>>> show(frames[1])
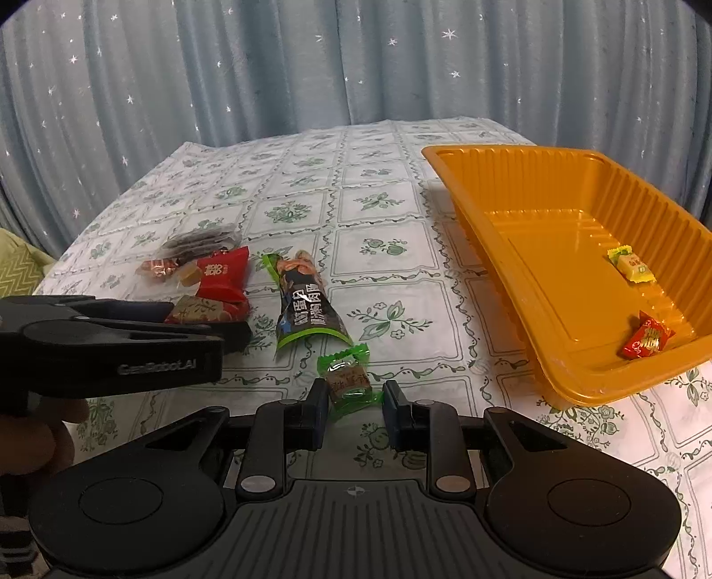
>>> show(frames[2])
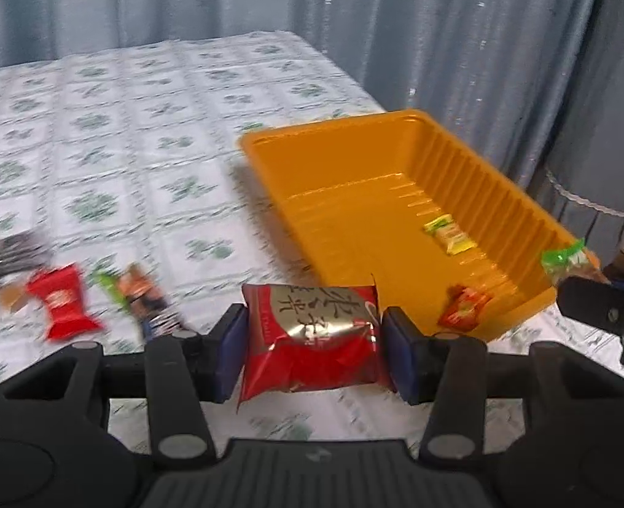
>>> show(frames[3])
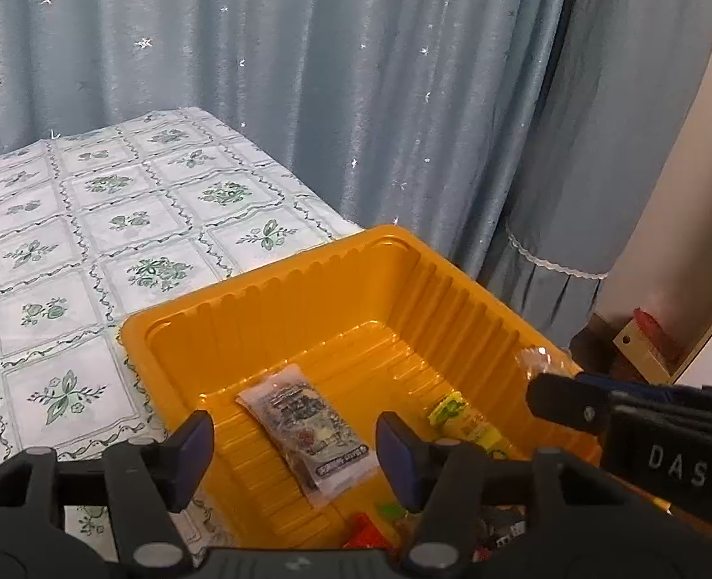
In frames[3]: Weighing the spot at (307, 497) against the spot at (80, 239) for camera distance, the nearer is the spot at (307, 497).
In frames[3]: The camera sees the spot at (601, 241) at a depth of 1168 millimeters.
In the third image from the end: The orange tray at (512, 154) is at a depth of 273 millimeters.
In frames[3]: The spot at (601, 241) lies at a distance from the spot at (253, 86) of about 967 millimeters.
